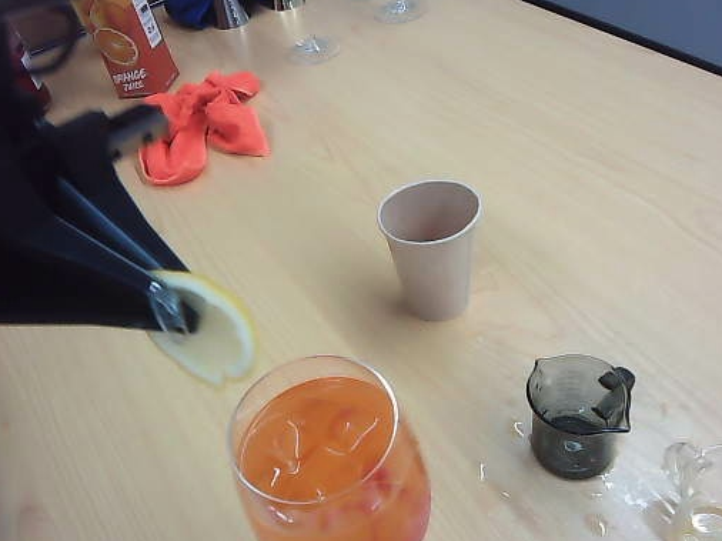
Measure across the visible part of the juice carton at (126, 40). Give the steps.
True size ~ 8.1 cm
Opposite edges: (100, 52), (158, 26)
Apparent size = sqrt((158 - 100)**2 + (52 - 26)**2) = 64 px
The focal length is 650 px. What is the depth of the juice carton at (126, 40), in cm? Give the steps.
Distance from the camera = focal length * true size / apparent size = 650 * 8.1 / 64 = 82.3 cm
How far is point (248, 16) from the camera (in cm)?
100.0
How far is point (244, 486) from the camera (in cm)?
23.1
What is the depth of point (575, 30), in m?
0.804
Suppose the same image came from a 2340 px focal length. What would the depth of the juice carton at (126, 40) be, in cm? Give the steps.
Distance from the camera = focal length * true size / apparent size = 2340 * 8.1 / 64 = 296.2 cm
